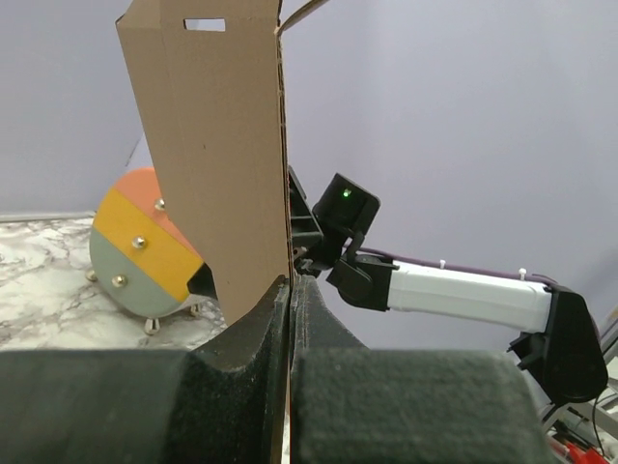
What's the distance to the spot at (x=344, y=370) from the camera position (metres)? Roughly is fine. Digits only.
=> 0.03
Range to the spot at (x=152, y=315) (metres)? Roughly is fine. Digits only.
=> 0.62
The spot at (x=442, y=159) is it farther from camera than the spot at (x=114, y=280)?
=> Yes.
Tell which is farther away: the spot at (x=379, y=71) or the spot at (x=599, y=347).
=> spot at (x=379, y=71)
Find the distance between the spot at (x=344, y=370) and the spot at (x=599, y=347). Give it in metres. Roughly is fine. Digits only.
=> 0.50
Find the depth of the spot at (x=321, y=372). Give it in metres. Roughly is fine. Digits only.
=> 0.03
